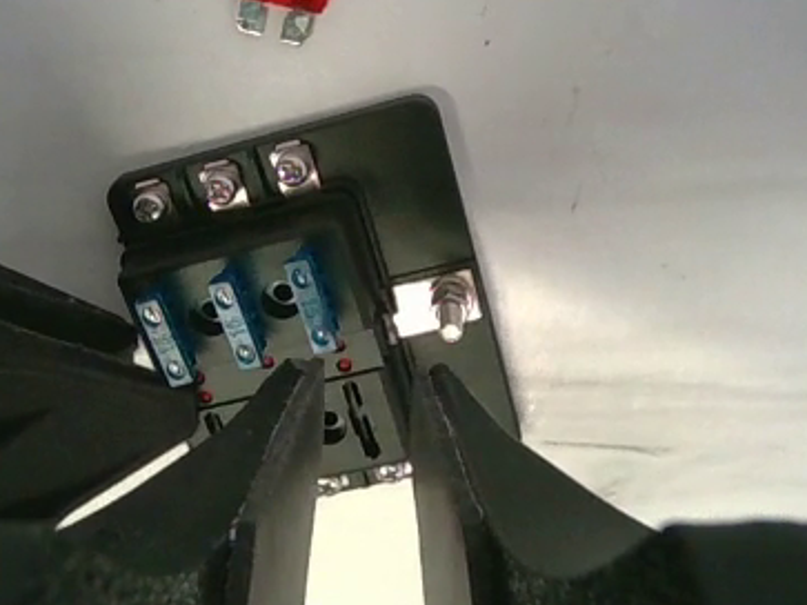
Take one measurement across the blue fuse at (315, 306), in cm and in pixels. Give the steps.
Physical size ≈ 2.0 cm
Edge pixels: (298, 255), (330, 352)
Apparent size = √((330 - 298)² + (352 - 255)²) = 102 px
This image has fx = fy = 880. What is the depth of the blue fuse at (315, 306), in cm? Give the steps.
Depth = focal length · physical size / apparent size = 880 · 2.0 / 102 = 17.3 cm
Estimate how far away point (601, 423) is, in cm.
20.3
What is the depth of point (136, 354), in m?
0.192
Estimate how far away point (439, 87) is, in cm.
17.3
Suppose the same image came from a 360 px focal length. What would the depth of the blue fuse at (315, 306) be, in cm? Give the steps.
Depth = focal length · physical size / apparent size = 360 · 2.0 / 102 = 7.1 cm
